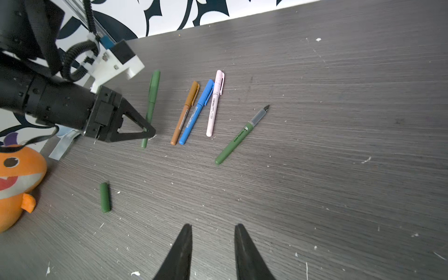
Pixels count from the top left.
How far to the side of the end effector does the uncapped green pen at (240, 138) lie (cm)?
Maybe 3.6 cm right.
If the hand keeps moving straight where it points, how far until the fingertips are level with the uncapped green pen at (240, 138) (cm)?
The uncapped green pen at (240, 138) is 16.3 cm ahead.
